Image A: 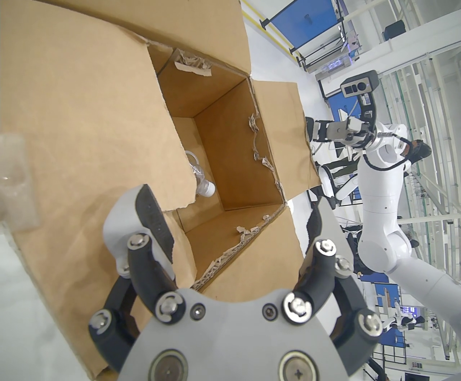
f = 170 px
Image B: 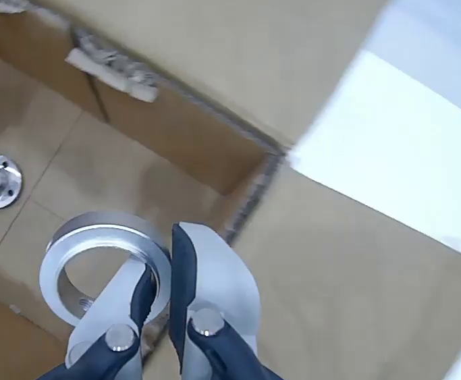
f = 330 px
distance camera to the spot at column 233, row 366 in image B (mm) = 69
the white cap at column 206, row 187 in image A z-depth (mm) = 323
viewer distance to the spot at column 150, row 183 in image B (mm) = 333
